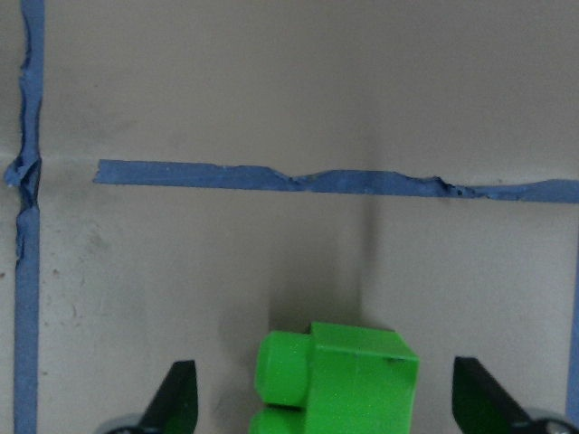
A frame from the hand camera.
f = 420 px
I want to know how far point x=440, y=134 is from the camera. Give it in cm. 18.1 cm
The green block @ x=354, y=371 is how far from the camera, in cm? 14.9 cm
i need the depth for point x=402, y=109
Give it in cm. 18.0 cm
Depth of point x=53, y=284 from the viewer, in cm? 18.0 cm
